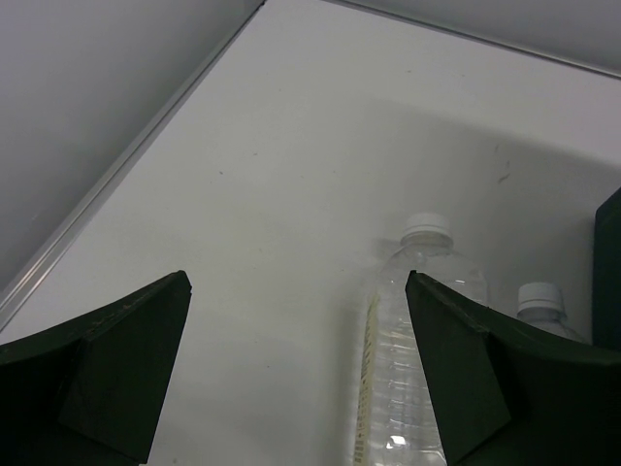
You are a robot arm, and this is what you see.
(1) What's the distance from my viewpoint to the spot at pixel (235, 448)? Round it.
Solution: 26 centimeters.
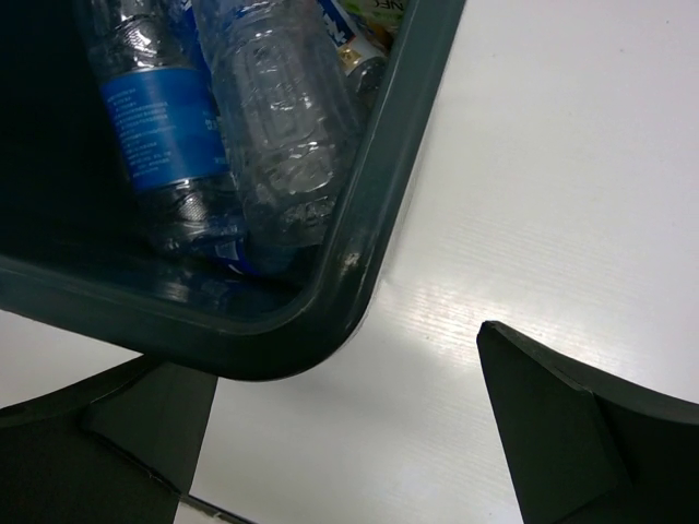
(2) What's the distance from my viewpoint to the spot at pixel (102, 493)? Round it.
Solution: 8 centimeters.
